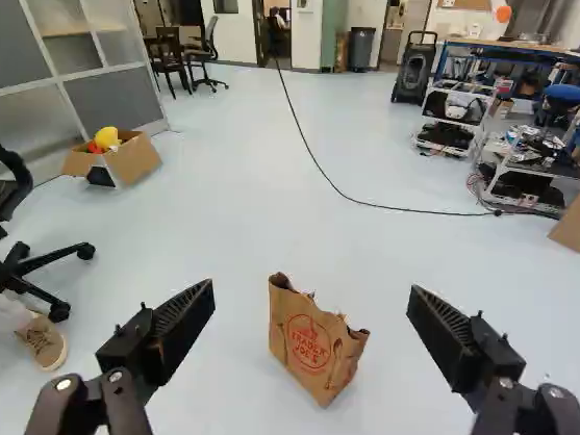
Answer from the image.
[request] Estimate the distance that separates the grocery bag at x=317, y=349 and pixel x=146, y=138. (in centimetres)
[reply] 194.7
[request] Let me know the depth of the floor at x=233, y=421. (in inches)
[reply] 31.0
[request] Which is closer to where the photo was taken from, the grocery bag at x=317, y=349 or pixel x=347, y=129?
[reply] grocery bag at x=317, y=349
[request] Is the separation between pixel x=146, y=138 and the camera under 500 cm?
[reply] yes
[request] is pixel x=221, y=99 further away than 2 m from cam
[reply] yes
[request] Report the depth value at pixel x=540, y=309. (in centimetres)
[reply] 105.6
